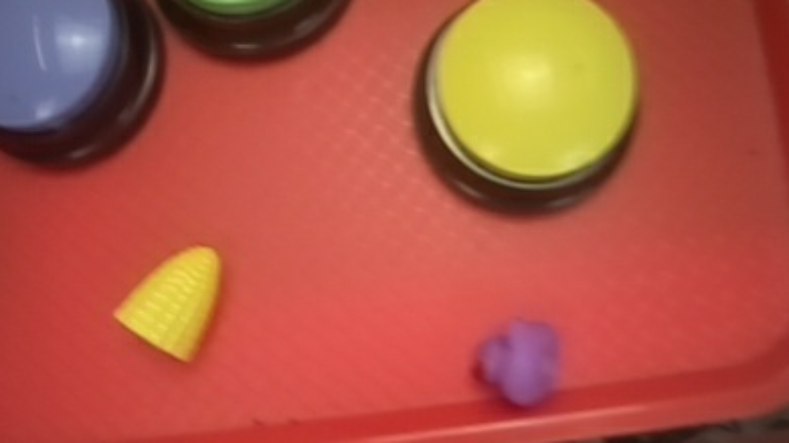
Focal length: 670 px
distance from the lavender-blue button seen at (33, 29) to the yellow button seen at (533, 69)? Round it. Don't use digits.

eighteen centimetres

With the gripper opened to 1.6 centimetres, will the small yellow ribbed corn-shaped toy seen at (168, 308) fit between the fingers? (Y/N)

N

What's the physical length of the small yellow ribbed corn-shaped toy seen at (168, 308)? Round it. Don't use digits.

four centimetres

